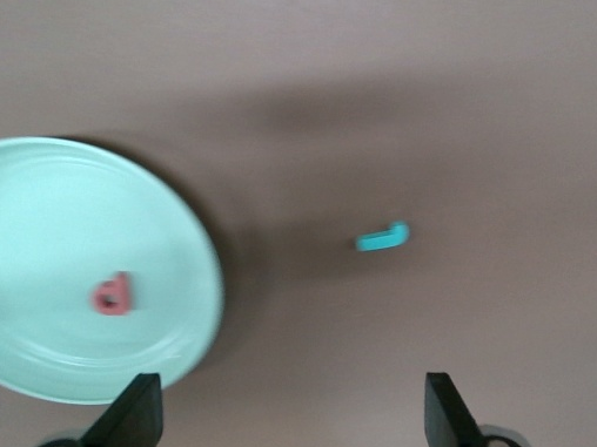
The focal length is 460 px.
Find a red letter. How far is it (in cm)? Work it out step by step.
Pixel: (113, 297)
Edges: (92, 293), (129, 293)
Size in the image = 129 - 92 = 37 px
Real size: about 2.7 cm
Distance from the camera = focal length * real size / size in the image = 460 * 2.7 / 37 = 33.6 cm
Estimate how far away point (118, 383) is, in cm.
33.9
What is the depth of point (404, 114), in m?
0.29
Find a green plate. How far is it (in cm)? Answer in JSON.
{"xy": [14, 195], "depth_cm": 29.1}
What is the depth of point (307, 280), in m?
0.33
